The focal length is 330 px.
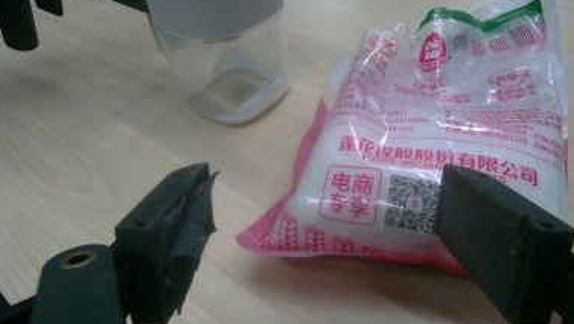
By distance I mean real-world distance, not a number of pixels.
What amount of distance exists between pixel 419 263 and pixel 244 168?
11.8cm

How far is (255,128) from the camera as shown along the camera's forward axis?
241mm

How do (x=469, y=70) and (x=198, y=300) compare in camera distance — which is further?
(x=469, y=70)

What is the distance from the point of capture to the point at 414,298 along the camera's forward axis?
150mm

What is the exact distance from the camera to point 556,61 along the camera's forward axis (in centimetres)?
18.5

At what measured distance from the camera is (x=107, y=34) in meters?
0.377

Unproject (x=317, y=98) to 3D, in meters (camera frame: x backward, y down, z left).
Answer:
(-0.260, -0.050, -0.024)

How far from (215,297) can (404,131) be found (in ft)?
0.392

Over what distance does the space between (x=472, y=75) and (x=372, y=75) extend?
6.7 cm

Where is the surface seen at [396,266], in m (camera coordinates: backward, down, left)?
(-0.161, 0.052, -0.054)

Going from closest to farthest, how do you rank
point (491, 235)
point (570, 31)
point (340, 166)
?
point (491, 235) < point (340, 166) < point (570, 31)

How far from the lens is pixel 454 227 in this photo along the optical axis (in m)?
0.091

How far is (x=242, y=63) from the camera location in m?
0.217

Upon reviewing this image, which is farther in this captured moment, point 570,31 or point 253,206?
point 570,31

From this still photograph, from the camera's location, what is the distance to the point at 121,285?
65mm

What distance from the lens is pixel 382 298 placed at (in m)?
0.151

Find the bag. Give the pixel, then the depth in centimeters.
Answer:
(443, 130), 15.2 centimeters

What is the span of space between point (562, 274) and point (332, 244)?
90mm
